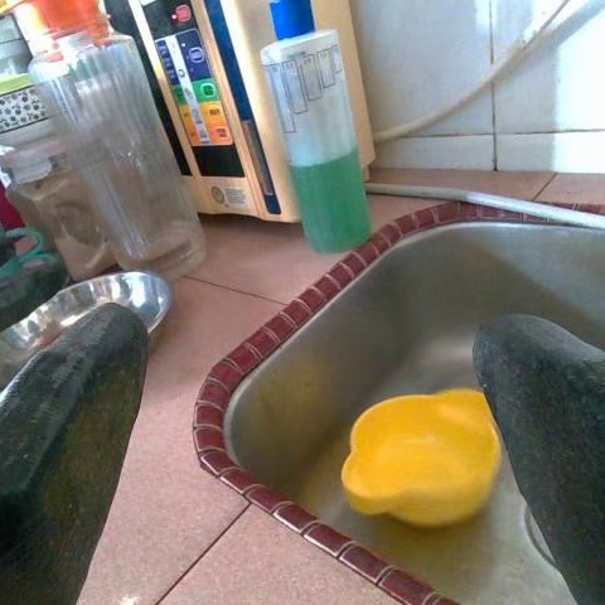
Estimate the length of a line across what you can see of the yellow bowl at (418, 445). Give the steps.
Real span ≈ 10.3 cm
Edge pixels: (412, 395), (429, 526)
Span in pixels = √((429 − 412)² + (526 − 395)²) = 132 px
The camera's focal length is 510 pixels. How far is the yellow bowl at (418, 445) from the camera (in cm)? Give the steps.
Distance = focal length × real span / span in pixels = 510 × 10.3 / 132 = 39.8 cm
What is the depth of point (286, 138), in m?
0.401
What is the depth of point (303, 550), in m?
0.217
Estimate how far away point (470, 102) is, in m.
0.479
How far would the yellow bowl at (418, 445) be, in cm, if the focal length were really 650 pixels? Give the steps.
Distance = focal length × real span / span in pixels = 650 × 10.3 / 132 = 50.7 cm
